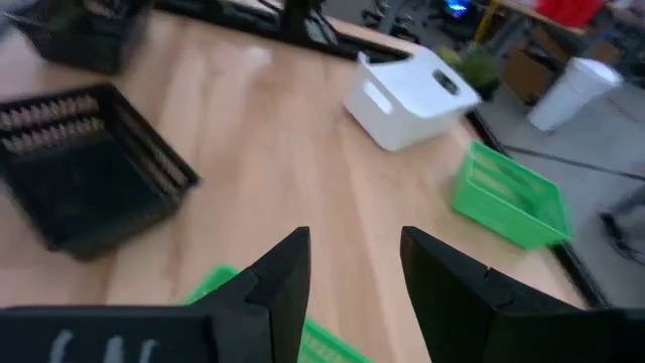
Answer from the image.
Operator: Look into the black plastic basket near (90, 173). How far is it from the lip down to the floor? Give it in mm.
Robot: 50
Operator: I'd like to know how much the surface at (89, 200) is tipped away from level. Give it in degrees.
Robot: 1
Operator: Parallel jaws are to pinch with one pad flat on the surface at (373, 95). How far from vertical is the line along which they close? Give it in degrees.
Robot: 87
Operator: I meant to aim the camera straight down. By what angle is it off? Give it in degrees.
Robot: 46
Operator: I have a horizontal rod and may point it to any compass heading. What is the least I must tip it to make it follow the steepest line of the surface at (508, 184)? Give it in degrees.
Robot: 75
